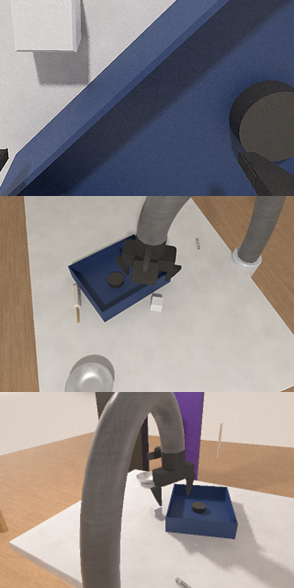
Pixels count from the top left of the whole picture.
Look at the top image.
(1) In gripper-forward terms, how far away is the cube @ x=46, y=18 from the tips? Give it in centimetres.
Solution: 2.9 centimetres
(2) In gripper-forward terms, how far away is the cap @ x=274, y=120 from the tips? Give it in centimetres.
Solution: 4.7 centimetres
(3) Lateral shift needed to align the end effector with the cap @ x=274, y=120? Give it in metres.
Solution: Right by 0.086 metres
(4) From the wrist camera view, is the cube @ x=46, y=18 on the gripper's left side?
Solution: Yep
